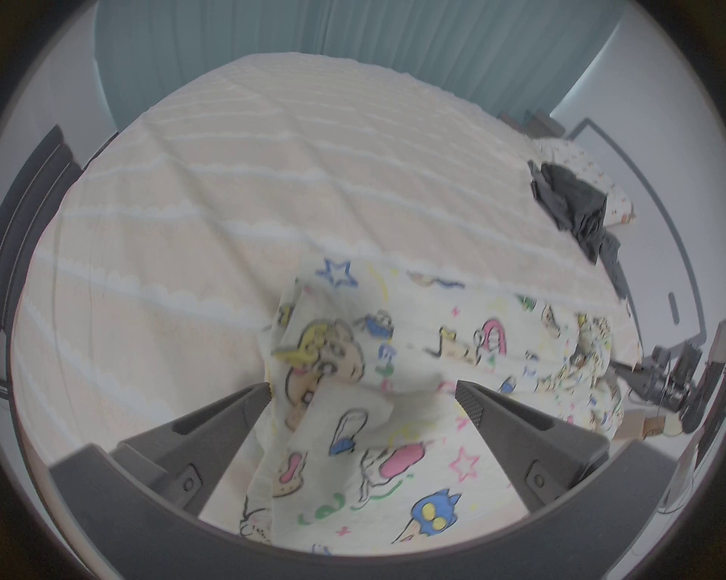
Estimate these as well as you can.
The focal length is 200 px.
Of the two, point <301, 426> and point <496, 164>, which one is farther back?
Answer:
Point <496, 164> is farther.
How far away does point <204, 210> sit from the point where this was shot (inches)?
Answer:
Point <204, 210> sits about 5.3 inches away.
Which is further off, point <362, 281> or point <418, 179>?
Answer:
point <418, 179>
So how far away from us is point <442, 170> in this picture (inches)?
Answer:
About 9.9 inches from the camera.
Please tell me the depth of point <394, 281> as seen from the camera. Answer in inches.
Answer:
Point <394, 281> sits about 5.7 inches away.
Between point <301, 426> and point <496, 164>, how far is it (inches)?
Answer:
About 22.0 inches apart.
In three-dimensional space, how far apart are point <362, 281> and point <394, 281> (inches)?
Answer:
1.0 inches or so.
